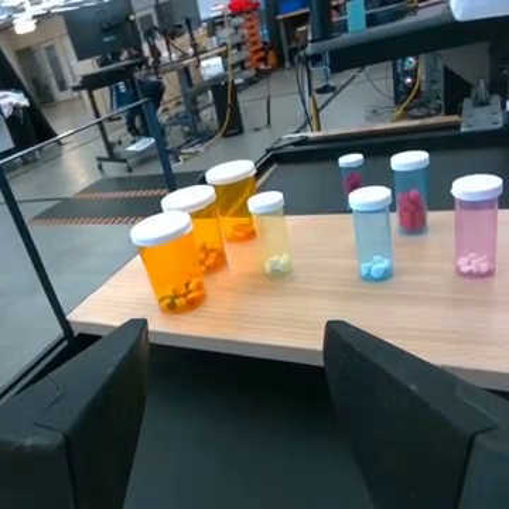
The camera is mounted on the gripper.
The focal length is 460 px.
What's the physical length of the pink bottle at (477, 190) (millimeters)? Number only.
65

